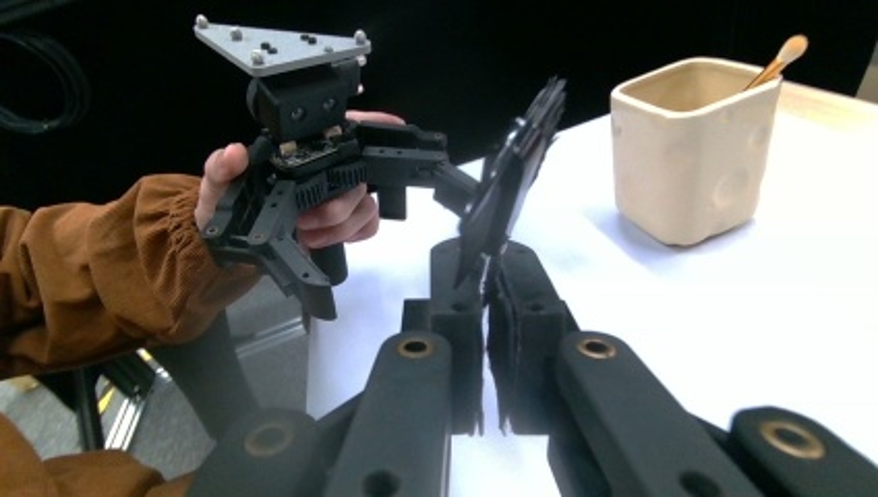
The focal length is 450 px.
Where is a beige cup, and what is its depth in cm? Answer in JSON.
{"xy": [692, 125], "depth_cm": 27.4}
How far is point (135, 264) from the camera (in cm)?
31.5
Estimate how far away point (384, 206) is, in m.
0.273
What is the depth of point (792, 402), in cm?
22.9
